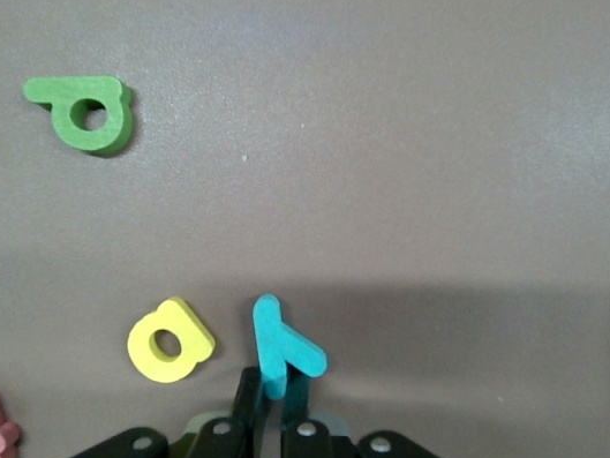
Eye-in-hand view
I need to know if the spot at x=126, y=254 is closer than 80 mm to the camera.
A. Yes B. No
B
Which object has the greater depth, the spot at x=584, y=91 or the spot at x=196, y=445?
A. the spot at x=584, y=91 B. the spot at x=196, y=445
A
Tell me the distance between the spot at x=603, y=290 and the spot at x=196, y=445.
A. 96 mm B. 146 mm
B
